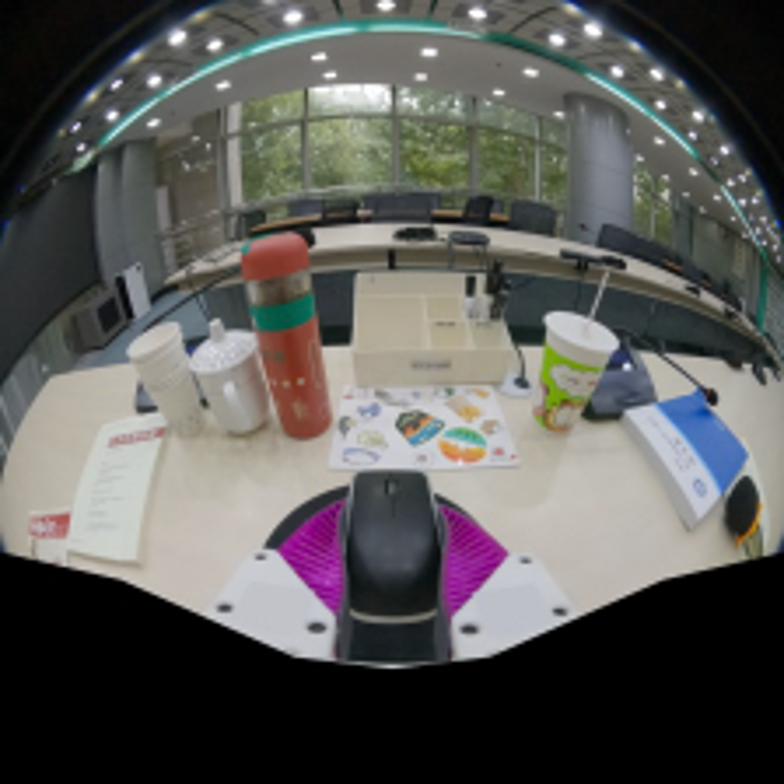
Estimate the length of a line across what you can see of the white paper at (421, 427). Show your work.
Physical size ≈ 20.7 cm
Edge pixels: (337, 427), (505, 427)
Size in pixels = 505 − 337 = 168 px
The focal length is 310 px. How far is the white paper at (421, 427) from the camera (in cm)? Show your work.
Distance = focal length × physical size ÷ size in pixels = 310 × 20.7 ÷ 168 = 38.2 cm
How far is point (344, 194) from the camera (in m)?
3.98
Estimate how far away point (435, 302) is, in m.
0.45
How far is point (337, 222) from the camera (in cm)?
230.0
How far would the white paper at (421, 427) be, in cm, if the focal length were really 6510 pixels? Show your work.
Distance = focal length × physical size ÷ size in pixels = 6510 × 20.7 ÷ 168 = 802.1 cm
